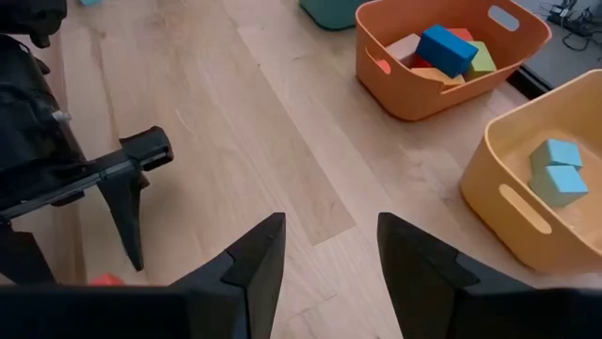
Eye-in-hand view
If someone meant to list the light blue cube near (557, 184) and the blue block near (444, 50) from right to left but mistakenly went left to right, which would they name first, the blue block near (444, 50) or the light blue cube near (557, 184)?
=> The blue block
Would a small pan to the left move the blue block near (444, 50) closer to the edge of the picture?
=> Yes
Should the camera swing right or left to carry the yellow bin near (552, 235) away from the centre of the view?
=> Left
